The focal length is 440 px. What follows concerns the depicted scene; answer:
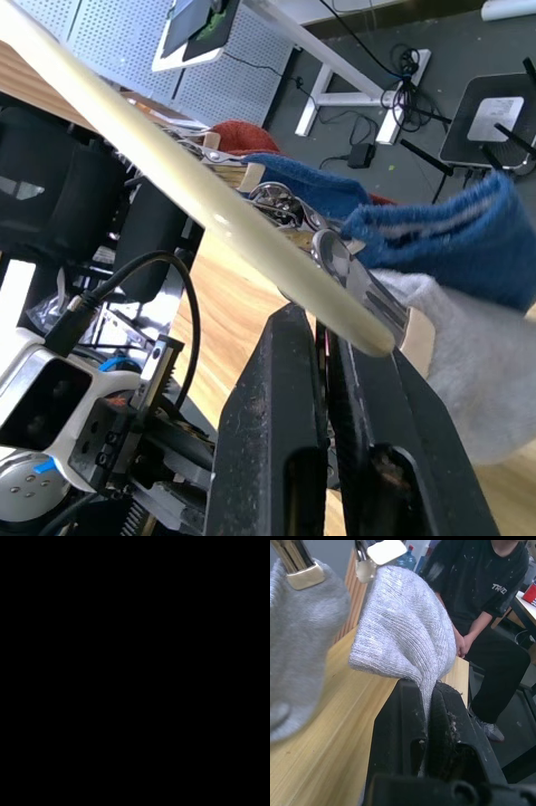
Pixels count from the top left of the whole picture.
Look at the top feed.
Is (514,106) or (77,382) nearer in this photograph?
(77,382)

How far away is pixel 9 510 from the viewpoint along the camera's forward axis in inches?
10.72

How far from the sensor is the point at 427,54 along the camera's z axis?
4.333 feet

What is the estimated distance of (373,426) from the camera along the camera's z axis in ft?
0.20

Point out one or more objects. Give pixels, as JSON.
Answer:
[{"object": "metal clip", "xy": [366, 295]}]

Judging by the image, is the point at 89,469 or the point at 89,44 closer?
the point at 89,469

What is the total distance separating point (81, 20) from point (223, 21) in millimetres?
699

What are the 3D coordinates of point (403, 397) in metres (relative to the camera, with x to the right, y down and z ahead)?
(0.021, 0.020, 0.066)

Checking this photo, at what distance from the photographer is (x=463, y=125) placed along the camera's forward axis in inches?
43.38

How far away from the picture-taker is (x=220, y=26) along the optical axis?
1029mm

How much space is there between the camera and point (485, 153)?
101.0cm

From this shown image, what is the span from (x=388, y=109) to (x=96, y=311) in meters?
1.35

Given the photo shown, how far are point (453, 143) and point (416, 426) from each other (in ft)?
3.91

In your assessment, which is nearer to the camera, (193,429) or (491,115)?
(193,429)

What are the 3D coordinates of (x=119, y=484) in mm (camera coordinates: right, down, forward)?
(-67, 97, 195)

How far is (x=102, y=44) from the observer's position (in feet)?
4.85

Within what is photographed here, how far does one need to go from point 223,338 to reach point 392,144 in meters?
0.94

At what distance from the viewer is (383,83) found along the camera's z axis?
146.0 cm
